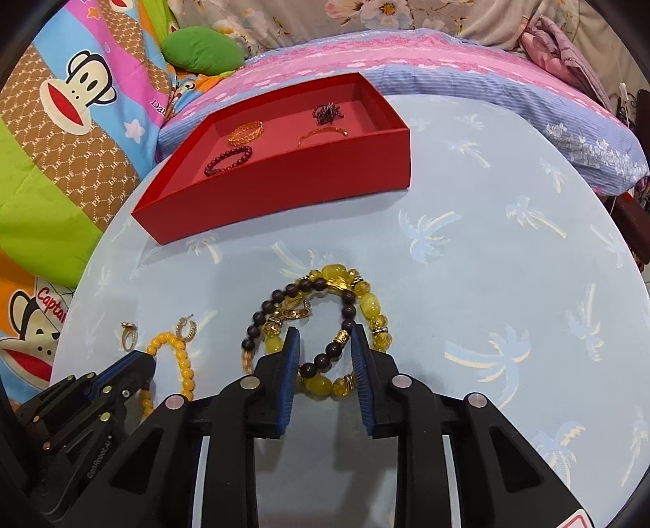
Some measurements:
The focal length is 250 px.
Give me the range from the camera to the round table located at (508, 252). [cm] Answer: The depth is 13.0 cm.
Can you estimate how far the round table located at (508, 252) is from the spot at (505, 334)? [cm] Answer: That's roughly 5.6 cm.
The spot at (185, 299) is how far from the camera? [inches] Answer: Close to 6.6 in.
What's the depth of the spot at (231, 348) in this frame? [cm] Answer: Depth: 13.8 cm.
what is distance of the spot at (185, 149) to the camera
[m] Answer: About 0.254 m from the camera.
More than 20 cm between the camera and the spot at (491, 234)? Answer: nope
